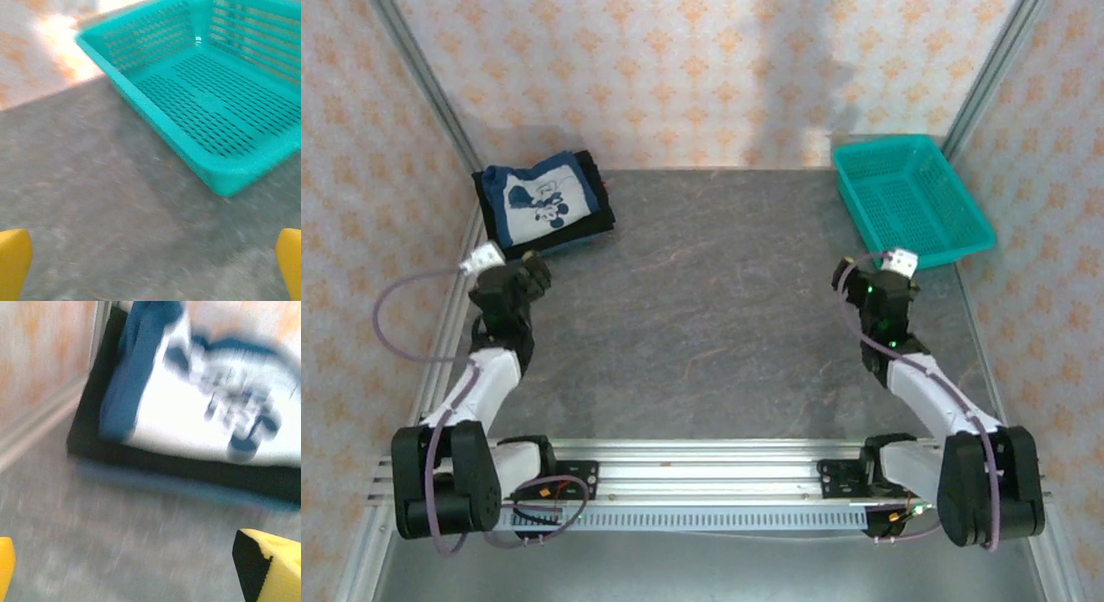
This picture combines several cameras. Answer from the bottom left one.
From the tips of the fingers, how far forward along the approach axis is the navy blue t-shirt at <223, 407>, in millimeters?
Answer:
154 millimeters
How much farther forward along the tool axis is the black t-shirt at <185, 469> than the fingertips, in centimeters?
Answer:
13.0 centimeters
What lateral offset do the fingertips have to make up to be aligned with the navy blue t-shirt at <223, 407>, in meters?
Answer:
0.092 meters to the right
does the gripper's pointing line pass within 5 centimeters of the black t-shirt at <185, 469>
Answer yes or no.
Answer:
No
